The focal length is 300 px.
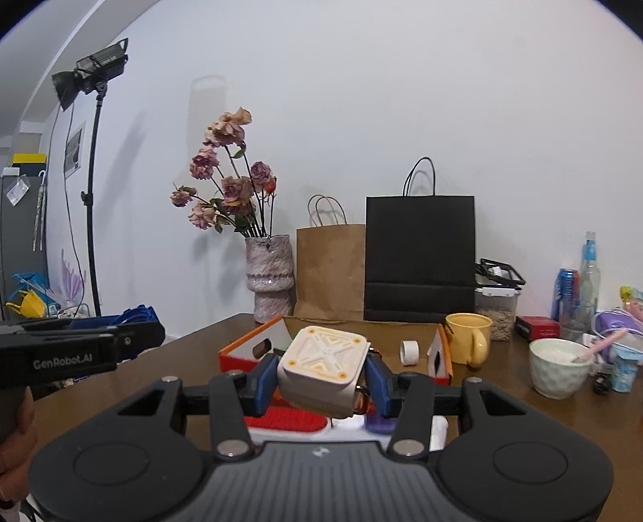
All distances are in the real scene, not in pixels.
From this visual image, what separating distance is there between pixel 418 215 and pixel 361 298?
9.60 inches

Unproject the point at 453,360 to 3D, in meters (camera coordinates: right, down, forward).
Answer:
(0.249, 0.135, 0.521)

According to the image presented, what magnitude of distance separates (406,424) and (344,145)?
819mm

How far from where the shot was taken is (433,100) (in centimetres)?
64.2

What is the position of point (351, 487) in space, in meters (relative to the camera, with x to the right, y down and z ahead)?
(0.005, 0.035, 0.045)

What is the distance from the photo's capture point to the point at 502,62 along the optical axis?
53.2 centimetres

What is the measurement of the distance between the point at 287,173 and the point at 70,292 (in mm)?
1927

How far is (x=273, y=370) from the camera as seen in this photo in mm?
123

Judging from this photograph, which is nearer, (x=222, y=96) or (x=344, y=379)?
(x=344, y=379)

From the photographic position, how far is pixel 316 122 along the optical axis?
77.6 centimetres

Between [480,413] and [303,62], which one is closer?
[480,413]

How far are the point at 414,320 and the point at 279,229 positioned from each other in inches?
18.76

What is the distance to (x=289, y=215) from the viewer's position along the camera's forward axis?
0.862m

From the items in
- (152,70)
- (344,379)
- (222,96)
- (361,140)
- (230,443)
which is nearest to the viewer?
(230,443)

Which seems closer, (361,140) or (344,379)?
(344,379)

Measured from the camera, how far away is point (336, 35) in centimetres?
69.0

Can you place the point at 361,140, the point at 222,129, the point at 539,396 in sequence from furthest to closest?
the point at 361,140 → the point at 222,129 → the point at 539,396

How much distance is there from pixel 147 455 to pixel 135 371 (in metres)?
0.577

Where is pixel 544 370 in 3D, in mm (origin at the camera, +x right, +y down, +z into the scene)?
(326, 118, 340)

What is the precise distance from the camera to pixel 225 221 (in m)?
0.783

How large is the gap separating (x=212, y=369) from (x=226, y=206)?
0.393m

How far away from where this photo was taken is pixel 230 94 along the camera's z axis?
86.6 cm

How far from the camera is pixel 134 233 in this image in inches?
46.16
